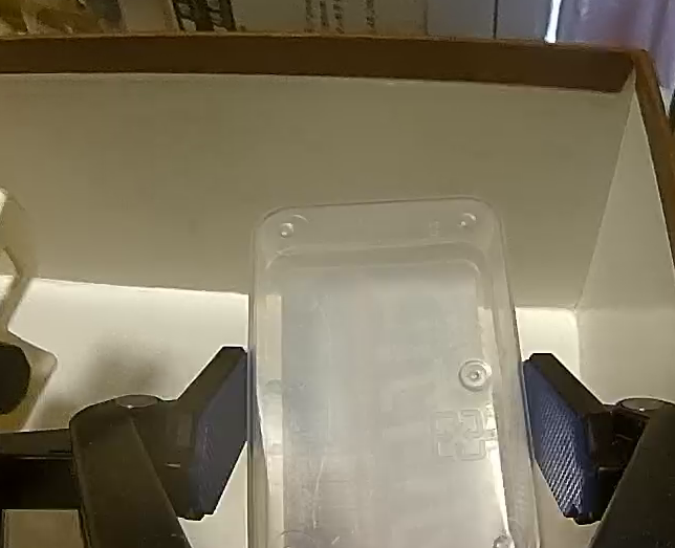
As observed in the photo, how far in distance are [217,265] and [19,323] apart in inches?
3.42

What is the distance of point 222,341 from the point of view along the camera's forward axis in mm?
277

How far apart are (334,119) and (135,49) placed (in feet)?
0.189

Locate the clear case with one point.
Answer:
[391,379]

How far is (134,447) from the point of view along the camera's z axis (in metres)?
0.090

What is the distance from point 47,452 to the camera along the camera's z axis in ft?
0.300

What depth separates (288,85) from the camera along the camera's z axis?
202mm

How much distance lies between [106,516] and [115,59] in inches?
6.20

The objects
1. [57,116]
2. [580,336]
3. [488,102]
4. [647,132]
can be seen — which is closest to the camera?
[647,132]

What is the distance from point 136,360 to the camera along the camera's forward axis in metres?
0.275

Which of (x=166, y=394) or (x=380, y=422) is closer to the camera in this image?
(x=380, y=422)

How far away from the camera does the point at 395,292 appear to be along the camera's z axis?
14.2 centimetres

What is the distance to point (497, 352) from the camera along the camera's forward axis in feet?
0.442

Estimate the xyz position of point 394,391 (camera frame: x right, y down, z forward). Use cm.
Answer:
(1.0, 2.0, 13.3)

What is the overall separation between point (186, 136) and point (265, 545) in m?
0.134

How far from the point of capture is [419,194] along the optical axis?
228 millimetres

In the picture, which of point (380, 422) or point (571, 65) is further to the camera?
point (571, 65)

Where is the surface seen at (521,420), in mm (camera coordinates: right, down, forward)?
(31, 25, 128)
